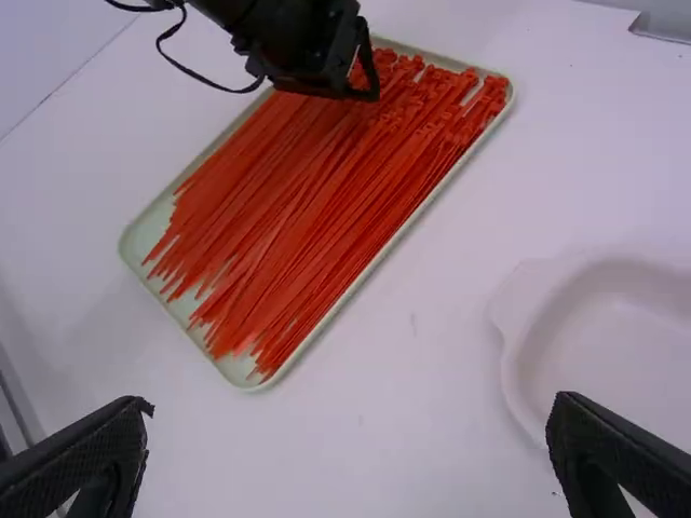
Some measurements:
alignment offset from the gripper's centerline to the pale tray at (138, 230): Left 23 centimetres and down 9 centimetres.
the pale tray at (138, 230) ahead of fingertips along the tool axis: 36 centimetres.
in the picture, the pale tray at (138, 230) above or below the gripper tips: Above.
